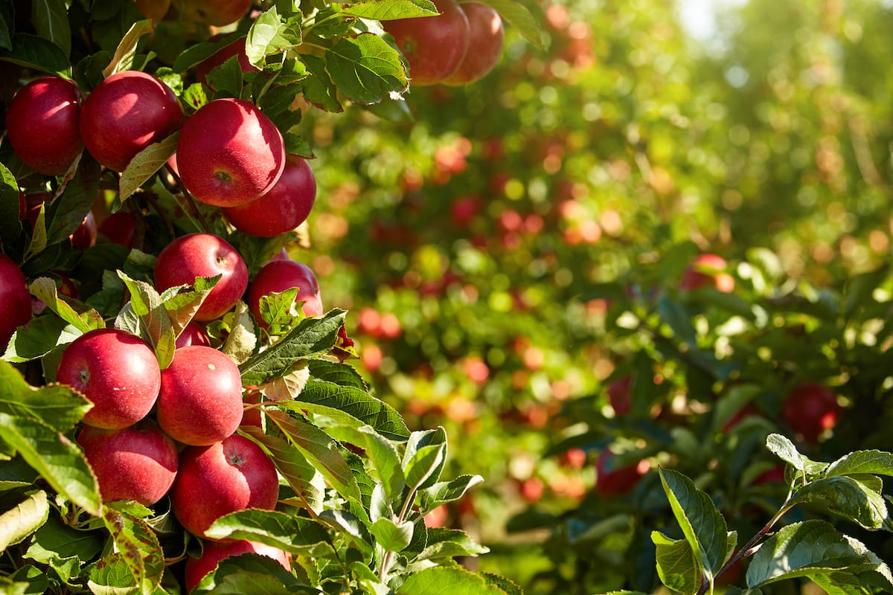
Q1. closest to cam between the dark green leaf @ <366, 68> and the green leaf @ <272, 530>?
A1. the green leaf

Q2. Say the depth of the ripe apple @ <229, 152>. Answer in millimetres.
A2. 842 mm

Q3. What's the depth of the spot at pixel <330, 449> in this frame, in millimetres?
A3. 831 mm

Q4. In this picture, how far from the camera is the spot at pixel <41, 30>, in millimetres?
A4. 918 mm

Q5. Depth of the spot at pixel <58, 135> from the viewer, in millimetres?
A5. 878 mm

